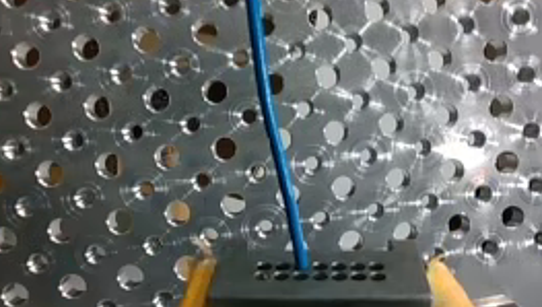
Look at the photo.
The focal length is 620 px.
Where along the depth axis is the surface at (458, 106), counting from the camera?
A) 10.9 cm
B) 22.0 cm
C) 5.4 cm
B) 22.0 cm
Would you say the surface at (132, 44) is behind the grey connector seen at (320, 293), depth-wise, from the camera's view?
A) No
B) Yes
B) Yes
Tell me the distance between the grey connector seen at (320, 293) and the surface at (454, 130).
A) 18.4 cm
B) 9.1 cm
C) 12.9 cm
C) 12.9 cm
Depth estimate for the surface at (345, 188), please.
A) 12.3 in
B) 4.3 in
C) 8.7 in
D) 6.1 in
C) 8.7 in
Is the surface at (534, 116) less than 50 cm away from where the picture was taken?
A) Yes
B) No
A) Yes
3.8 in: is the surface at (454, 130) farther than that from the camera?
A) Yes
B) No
A) Yes
